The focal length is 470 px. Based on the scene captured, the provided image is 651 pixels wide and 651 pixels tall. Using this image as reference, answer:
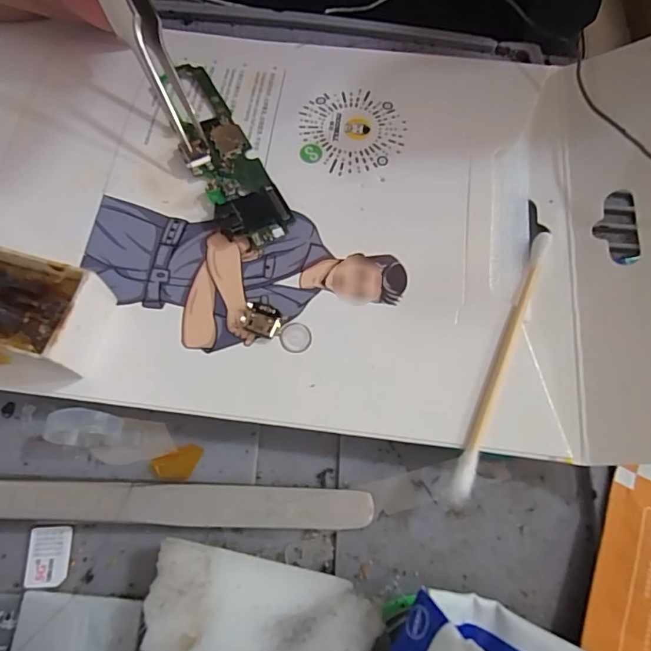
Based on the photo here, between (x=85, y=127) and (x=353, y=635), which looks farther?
(x=85, y=127)

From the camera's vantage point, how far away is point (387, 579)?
0.106 meters

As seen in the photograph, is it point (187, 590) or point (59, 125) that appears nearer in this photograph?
point (187, 590)

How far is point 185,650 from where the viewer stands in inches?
3.48

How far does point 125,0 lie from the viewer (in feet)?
0.373

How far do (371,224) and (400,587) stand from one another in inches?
3.49

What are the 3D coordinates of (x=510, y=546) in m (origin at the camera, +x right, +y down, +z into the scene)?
(0.043, 0.052, 0.109)

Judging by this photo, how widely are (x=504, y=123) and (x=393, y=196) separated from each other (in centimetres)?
4.4

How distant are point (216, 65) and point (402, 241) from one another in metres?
0.082

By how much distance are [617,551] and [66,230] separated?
0.507ft

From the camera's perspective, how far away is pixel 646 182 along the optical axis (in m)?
0.119

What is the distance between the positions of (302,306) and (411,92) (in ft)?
0.253

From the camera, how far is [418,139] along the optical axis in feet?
0.435

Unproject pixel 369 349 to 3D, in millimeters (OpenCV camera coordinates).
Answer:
(11, 6, 115)

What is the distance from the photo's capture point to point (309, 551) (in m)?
0.109

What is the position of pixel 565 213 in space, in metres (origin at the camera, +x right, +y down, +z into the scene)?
(0.067, -0.031, 0.130)

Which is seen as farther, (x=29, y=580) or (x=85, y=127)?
(x=85, y=127)

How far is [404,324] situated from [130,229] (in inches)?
2.97

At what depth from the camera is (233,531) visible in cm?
11.0

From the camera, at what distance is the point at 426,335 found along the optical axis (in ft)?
0.382

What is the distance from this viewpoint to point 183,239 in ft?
0.400
